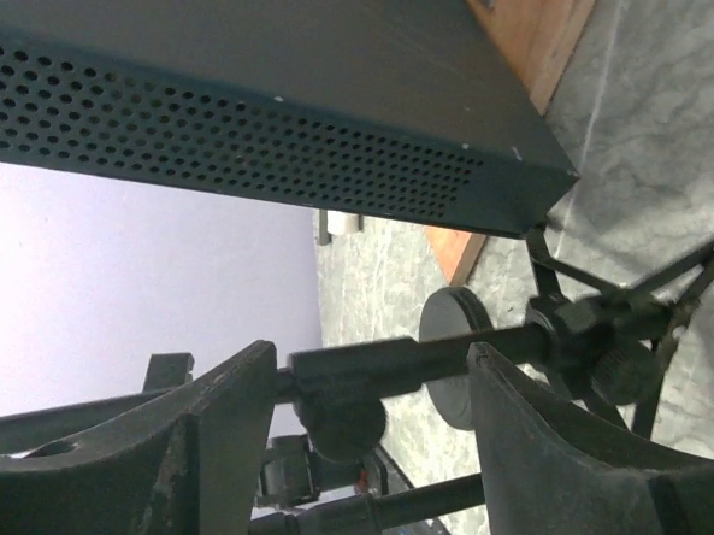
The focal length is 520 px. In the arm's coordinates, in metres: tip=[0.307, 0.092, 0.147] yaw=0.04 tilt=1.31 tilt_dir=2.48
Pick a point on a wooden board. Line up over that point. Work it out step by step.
Wooden board: at (535, 27)
Going straight down, the gripper lands at: (597, 327)
Gap right in the image ~ -0.108 m
Gap up in the image ~ 0.124 m
Image right, in the arm's axes = (cos(yaw), sin(yaw)) = (cos(0.04), sin(0.04)) = (0.999, 0.040)
Image up, in the arm's axes = (-sin(yaw), cos(yaw)) = (-0.040, 0.999)
Move = gap right * image right + gap up * image up = -0.108 * (0.999, 0.040) + 0.124 * (-0.040, 0.999) = (-0.113, 0.120) m
New position = tip + move = (0.307, 0.092) + (-0.113, 0.120) = (0.194, 0.212) m
Length of the move = sqrt((-0.113)**2 + 0.120**2) = 0.165 m
Lined up before the move (within 0.02 m)? 0.165 >= 0.02, so no
